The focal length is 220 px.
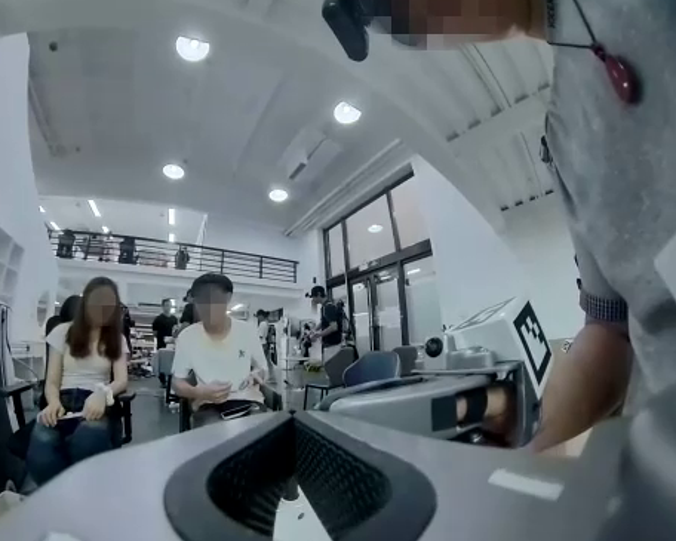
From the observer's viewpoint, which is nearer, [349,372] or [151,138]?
[349,372]

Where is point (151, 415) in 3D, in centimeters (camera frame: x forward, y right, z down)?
(163.8, -205.5, 162.6)

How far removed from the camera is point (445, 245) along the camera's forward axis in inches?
159.56

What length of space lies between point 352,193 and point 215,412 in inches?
235.67

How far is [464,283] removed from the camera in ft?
12.053

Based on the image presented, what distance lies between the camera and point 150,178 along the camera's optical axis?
4687 millimetres

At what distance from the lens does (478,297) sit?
3.472 metres

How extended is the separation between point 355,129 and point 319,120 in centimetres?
82.4

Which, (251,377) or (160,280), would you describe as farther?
(160,280)

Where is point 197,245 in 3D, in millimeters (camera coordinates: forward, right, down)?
(5697, -4003, -839)

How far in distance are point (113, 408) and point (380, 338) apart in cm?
513.0

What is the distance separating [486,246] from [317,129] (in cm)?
418.6

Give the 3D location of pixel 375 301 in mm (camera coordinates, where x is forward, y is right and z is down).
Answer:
(5510, 938, 749)

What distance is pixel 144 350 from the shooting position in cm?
428.4

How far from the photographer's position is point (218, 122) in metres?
4.297

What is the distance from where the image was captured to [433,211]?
4322mm

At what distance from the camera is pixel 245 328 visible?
3.587ft

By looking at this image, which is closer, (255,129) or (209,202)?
(255,129)

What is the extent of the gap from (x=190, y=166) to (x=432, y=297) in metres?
6.843

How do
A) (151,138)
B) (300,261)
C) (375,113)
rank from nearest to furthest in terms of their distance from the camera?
(375,113) < (151,138) < (300,261)

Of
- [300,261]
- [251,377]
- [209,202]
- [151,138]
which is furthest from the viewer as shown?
[300,261]

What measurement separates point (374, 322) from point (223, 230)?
522.4cm

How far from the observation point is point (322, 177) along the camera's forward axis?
6184mm
